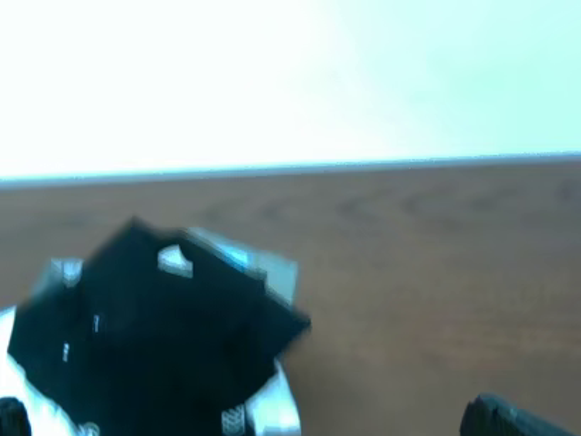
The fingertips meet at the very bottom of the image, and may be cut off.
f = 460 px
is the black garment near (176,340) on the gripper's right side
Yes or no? No
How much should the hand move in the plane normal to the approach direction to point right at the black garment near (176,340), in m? 0.055 m to the left; 0.143 m down
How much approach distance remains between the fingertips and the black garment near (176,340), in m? Around 0.221 m
